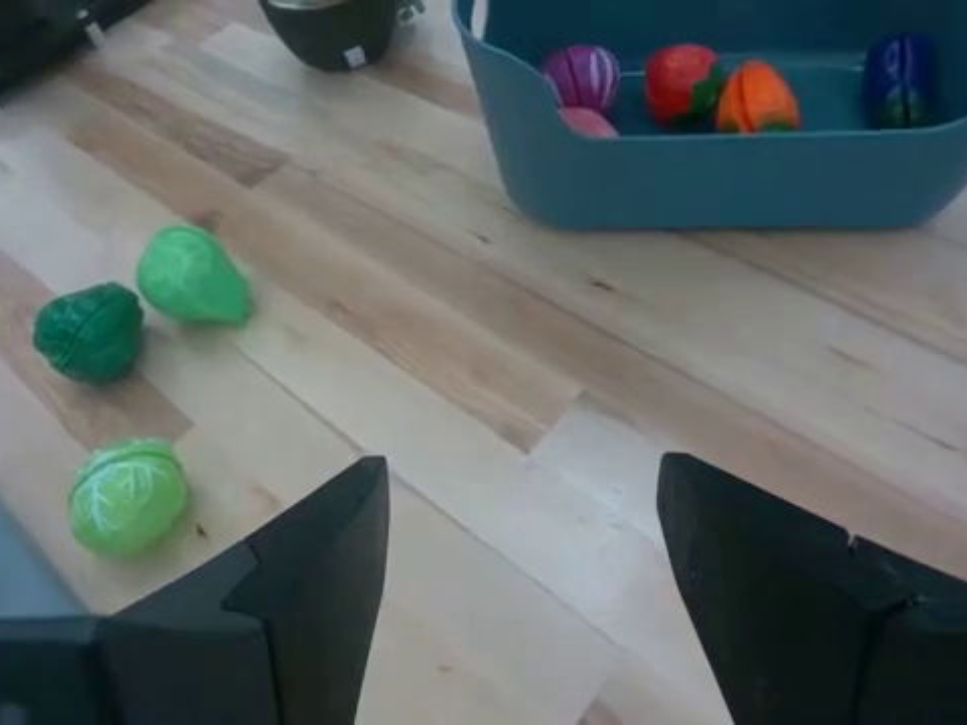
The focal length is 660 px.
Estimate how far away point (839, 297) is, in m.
0.327
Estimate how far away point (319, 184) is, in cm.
42.6
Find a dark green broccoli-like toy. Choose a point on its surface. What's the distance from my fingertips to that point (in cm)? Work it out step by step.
Where the fingertips would meet: at (526, 477), depth ≈ 10.9 cm
Dark green broccoli-like toy: at (87, 339), depth ≈ 33.0 cm
Ahead = object depth - fingertip depth = 33.0 - 10.9 = 22.1 cm
Right of the fingertips ≈ -20.1 cm
Down from the fingertips ≈ -3.2 cm
Straight-line distance = √(ahead² + right² + down²) = √(22.1² + (-20.1)² + (-3.2)²) = 30.0 cm
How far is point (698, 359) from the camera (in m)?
0.317
